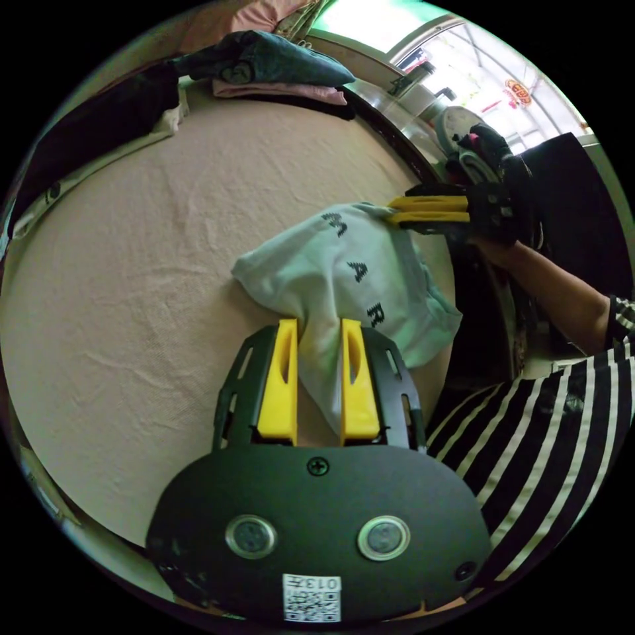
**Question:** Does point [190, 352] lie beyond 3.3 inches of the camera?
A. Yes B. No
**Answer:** A.

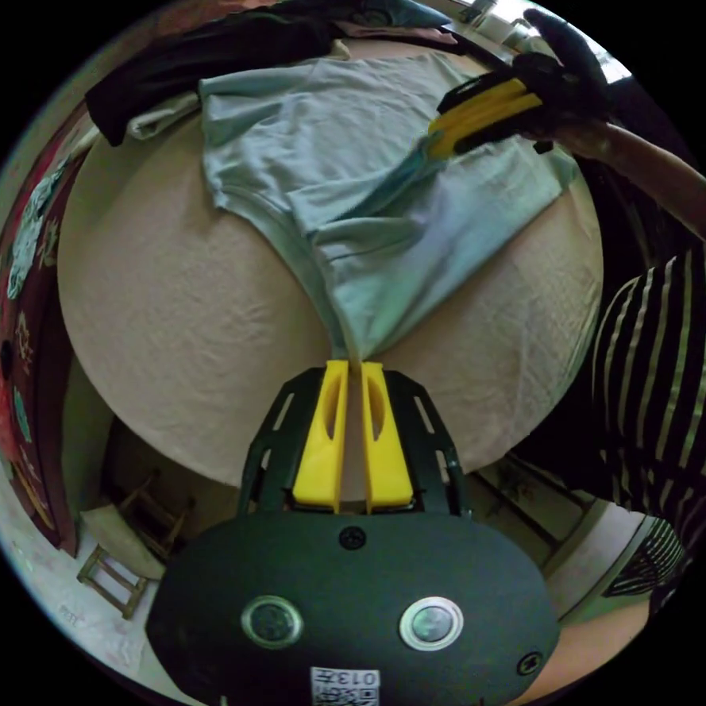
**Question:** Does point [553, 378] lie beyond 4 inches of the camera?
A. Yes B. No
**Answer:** A.

